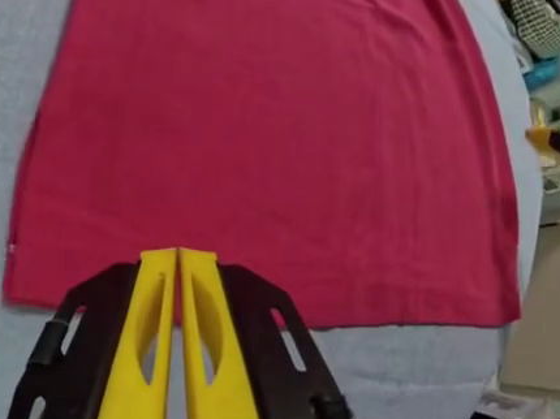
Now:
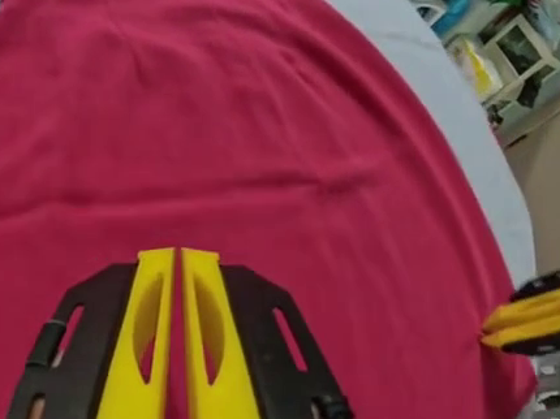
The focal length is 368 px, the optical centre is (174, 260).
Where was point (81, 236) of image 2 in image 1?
out of view
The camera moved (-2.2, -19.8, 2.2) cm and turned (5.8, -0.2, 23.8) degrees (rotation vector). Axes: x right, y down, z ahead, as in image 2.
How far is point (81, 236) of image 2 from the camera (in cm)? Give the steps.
Match in image 1: out of view, so can't triangulate
Depth by eye ~ 21.2 cm
